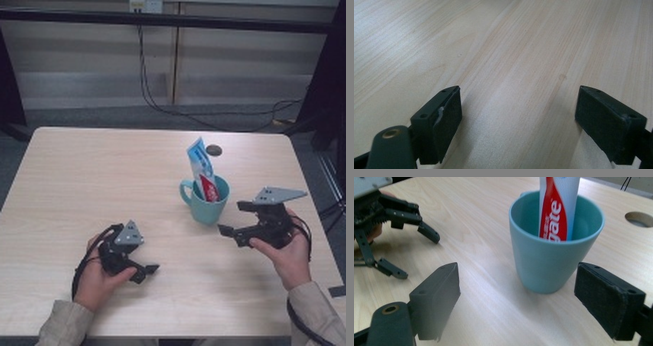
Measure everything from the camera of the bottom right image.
Input: Note to self: check how much farther the tube at x=558, y=207 is from the camera than the cup at x=555, y=243.
Output: 0.9 in
Input: Note to self: check how much farther the point at x=551, y=272 is from the camera than the point at x=530, y=245.
Output: 0.9 in
Input: Note to self: check how much farther the point at x=498, y=206 is from the camera than the point at x=528, y=195.
Output: 6.8 in
Input: Note to self: check how much farther the point at x=494, y=247 is from the camera than the point at x=567, y=185.
Output: 5.0 in
